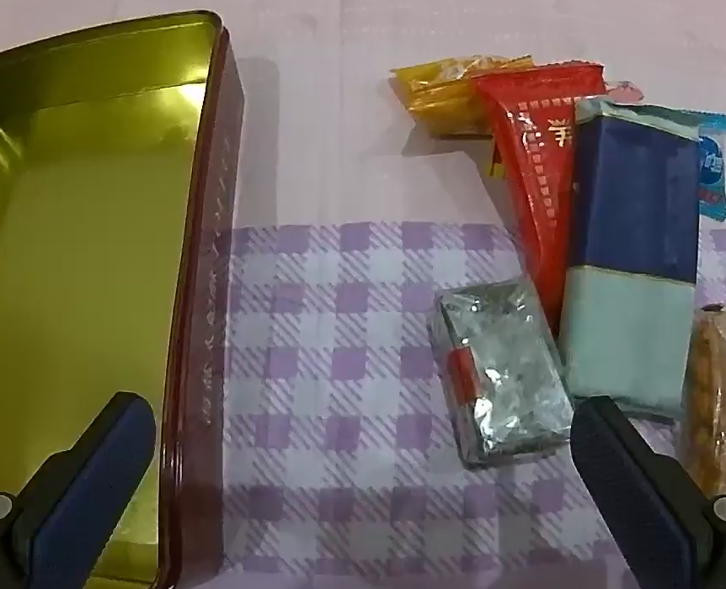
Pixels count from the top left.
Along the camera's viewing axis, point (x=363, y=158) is 23.5 cm out.
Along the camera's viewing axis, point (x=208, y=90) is 18.9 cm out.
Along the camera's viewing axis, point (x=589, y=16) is 27.7 cm out.
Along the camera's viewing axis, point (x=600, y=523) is 17.3 cm out.
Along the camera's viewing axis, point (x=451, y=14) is 27.5 cm out.
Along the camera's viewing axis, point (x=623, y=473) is 8.2 cm out.
